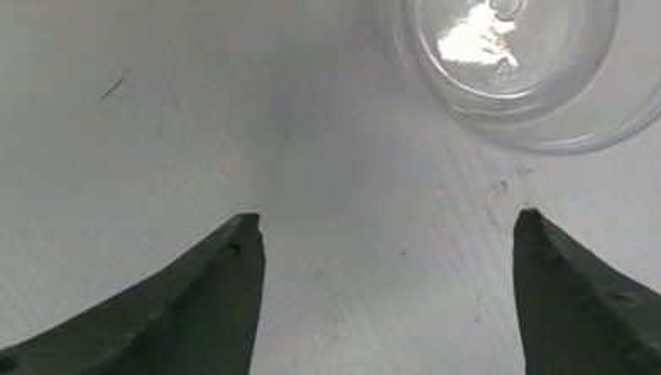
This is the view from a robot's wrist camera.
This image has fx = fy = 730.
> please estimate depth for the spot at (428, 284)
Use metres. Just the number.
0.256
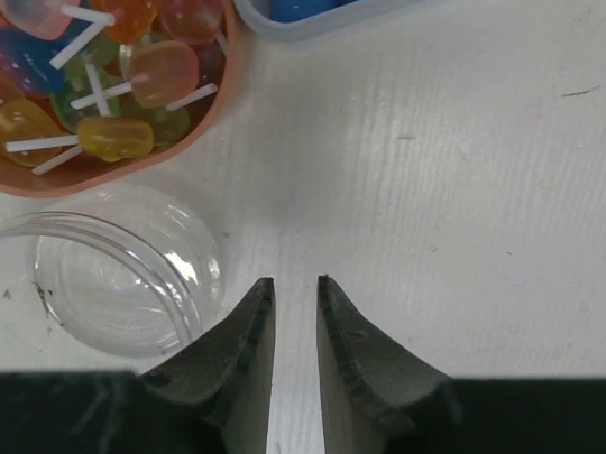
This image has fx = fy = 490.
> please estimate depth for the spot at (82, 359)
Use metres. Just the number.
0.216
